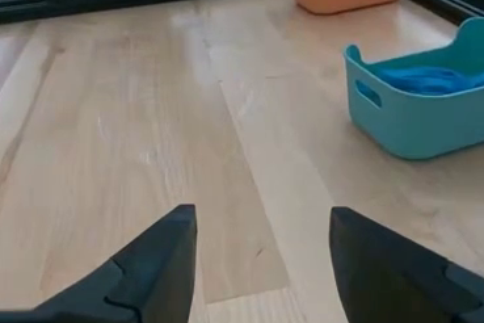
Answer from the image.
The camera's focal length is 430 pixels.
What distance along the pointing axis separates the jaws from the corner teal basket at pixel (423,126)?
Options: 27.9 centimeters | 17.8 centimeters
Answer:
17.8 centimeters
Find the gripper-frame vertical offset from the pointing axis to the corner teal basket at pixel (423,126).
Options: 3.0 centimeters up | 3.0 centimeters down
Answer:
3.0 centimeters down
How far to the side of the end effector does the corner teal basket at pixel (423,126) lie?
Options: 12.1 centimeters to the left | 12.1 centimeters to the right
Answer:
12.1 centimeters to the right
